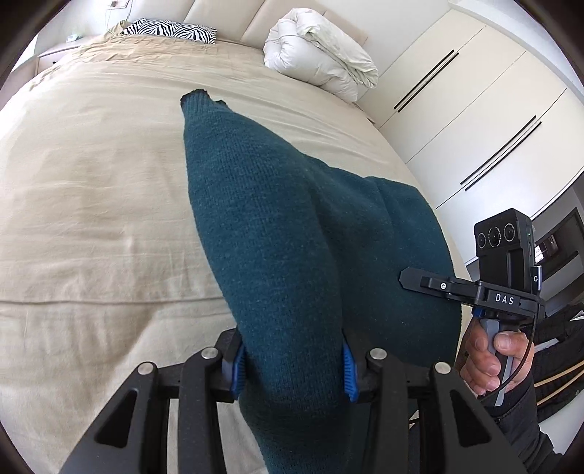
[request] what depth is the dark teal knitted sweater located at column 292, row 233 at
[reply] Roughly 9.6 cm.
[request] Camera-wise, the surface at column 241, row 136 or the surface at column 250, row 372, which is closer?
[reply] The surface at column 250, row 372.
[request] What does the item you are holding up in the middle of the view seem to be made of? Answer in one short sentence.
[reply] It seems to be made of soft fabric.
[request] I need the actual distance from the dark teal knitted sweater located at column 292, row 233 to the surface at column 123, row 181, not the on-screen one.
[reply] Roughly 24.0 cm.
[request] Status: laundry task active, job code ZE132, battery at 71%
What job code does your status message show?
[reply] ZE132
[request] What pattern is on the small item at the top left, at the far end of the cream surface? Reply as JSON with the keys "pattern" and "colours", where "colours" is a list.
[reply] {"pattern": "zebra-like stripes", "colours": ["black", "white"]}
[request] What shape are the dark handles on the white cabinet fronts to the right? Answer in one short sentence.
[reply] They are long, thin, straight bars.
